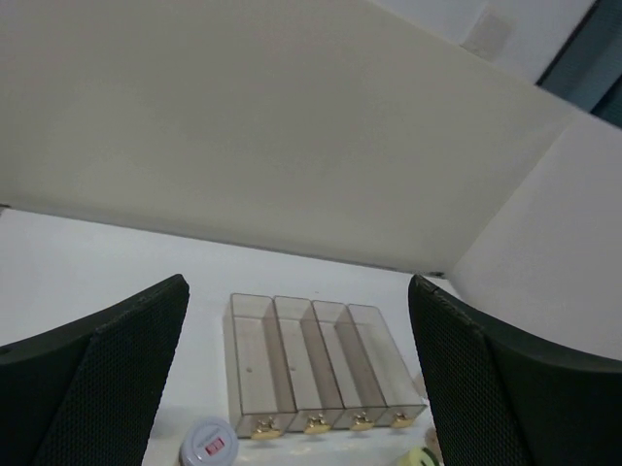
How far would I have to move to get from point [94, 241] to point [395, 288] in a straight line (cm)?
approx 69.3 cm
Who is nearer to the camera, point [329, 368] or point [193, 356]?
Point [193, 356] is closer to the camera.
How far away does point [94, 241] sit from the point where this was shot (cm)?
I'd say 70.2 cm.
Range to point [44, 369] (cm)?
That's 7.0 cm.
